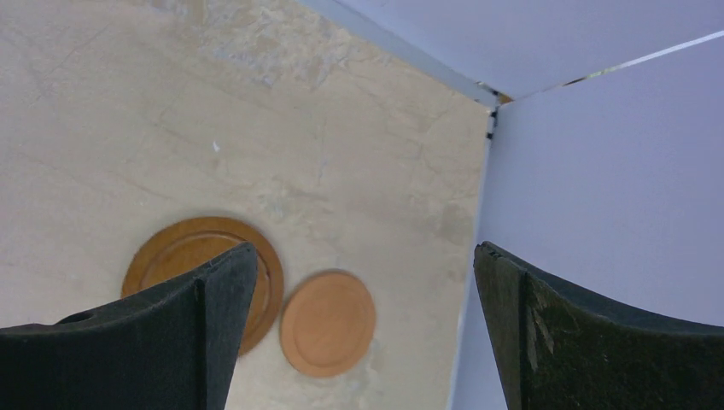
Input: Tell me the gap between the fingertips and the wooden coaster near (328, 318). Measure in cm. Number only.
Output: 19
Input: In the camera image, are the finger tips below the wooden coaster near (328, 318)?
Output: no
